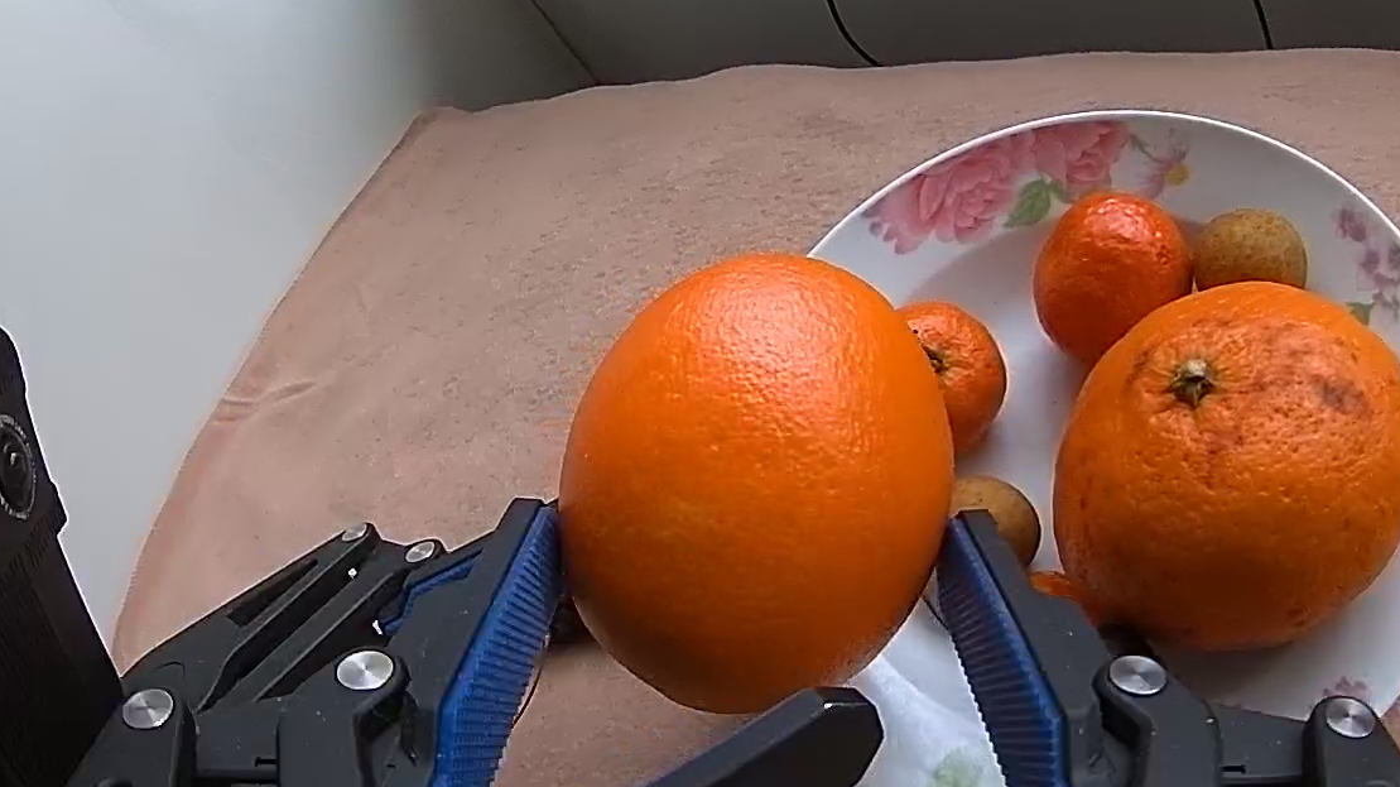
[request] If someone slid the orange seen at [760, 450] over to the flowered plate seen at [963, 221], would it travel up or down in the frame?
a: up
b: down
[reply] a
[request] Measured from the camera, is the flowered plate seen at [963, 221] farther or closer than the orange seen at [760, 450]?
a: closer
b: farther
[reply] b
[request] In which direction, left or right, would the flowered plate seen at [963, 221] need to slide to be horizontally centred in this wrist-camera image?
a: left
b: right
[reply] a
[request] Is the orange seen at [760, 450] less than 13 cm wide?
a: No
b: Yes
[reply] b
